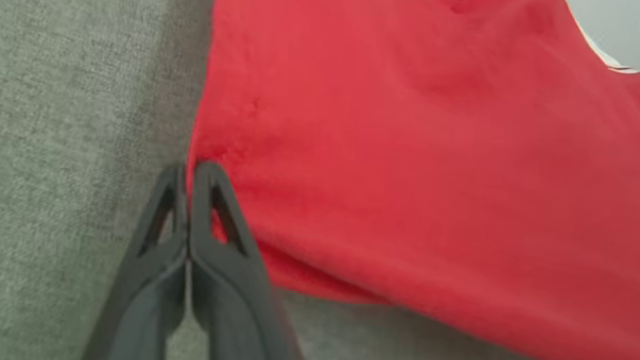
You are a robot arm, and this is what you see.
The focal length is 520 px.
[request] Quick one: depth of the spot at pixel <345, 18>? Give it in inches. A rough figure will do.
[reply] 8 in, roughly.
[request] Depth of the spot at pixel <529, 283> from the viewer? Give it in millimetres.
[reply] It's roughly 194 mm from the lens.
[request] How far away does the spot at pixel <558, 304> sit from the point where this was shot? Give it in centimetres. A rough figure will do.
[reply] Maybe 20 cm.
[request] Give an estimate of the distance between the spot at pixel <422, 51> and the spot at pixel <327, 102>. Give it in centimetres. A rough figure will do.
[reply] Looks like 8 cm.
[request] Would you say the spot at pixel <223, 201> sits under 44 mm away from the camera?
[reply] no
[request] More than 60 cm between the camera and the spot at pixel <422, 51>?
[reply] no
